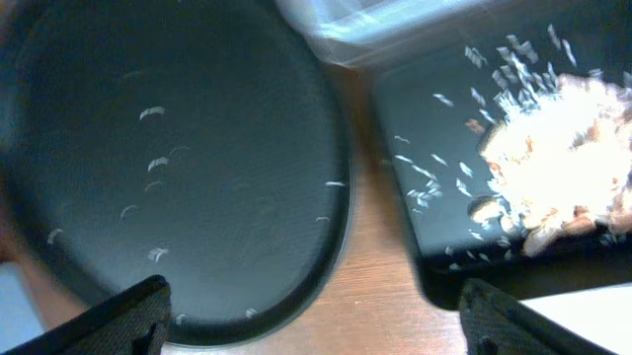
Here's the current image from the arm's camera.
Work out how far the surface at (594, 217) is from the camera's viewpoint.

0.230 m

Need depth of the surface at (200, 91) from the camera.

0.271 m

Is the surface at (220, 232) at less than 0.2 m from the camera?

no

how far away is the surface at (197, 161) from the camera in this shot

0.287 m

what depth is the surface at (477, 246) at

0.253 m

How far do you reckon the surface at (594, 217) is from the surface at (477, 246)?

0.081 m

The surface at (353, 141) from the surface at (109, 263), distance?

0.291 m

